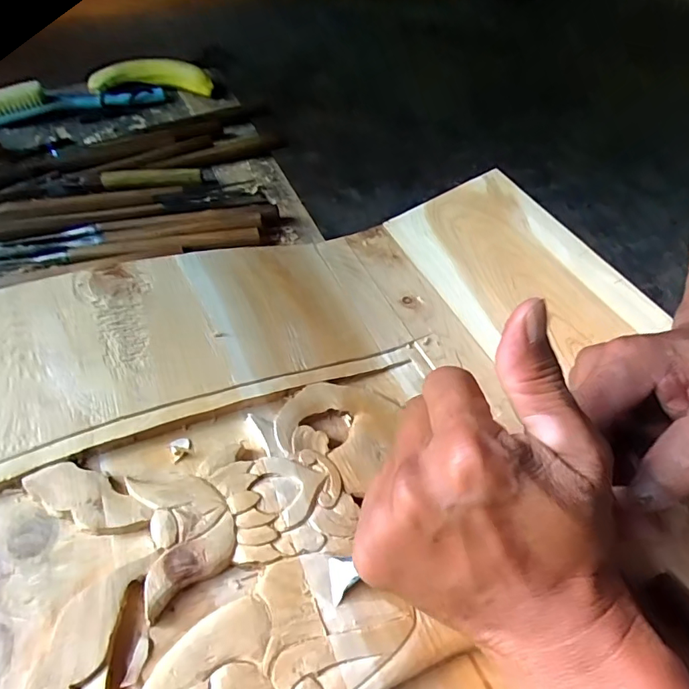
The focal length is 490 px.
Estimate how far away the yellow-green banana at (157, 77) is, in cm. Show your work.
Edge pixels: (88, 78), (213, 82)
Physical span ≈ 16.6 cm
Span in pixels = √((213 − 88)² + (82 − 78)²) = 125 px
Distance = focal length × physical span / span in pixels = 490 × 16.6 / 125 = 65.1 cm
